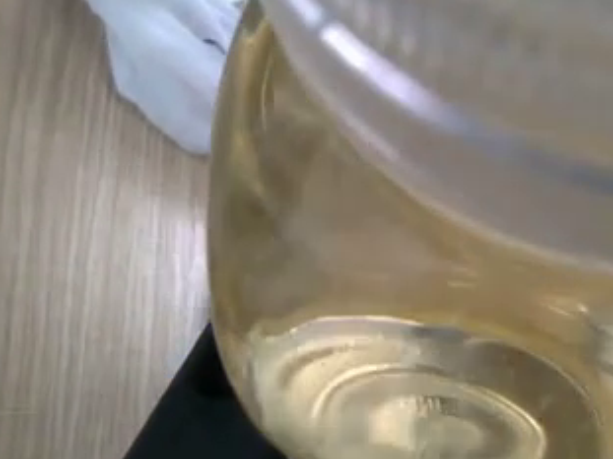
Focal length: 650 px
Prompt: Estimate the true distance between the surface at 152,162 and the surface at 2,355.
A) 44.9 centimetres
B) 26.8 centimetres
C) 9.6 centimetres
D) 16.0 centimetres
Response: C)

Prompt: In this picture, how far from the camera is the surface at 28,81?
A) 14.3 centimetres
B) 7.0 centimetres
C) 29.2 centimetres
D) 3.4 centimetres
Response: C)

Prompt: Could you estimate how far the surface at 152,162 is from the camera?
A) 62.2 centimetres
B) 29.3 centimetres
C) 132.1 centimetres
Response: B)

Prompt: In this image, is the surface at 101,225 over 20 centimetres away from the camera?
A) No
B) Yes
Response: B)

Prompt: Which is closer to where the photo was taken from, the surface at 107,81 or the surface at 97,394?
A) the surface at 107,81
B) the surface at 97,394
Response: B)

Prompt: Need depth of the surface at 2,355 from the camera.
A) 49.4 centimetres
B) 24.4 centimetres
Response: B)

